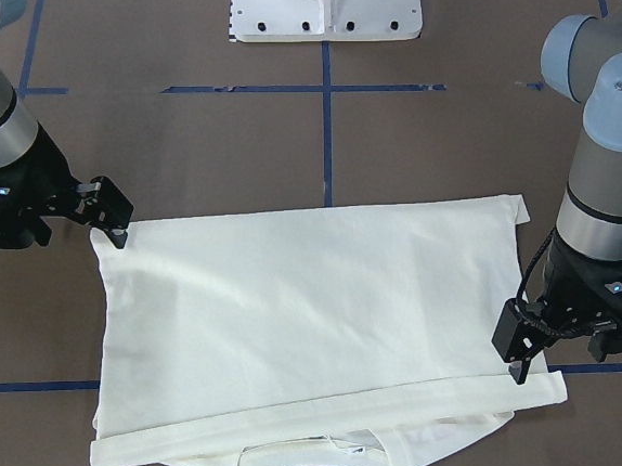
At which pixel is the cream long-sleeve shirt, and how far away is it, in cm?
(238, 349), 82.9 cm
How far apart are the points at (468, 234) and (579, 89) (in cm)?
24.8
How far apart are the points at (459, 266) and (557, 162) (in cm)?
21.3
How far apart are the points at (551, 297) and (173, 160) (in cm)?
52.4
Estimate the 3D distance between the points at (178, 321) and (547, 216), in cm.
46.2
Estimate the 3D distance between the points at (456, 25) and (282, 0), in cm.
24.7
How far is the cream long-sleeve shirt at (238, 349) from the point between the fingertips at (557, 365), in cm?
34.4
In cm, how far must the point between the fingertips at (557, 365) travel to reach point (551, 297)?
11.9
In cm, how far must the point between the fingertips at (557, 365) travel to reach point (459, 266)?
18.4
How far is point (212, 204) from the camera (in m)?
0.917
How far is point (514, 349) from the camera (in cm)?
68.4
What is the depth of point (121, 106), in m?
0.972
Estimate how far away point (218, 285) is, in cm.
85.5
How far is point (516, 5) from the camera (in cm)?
107.2
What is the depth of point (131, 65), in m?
1.005
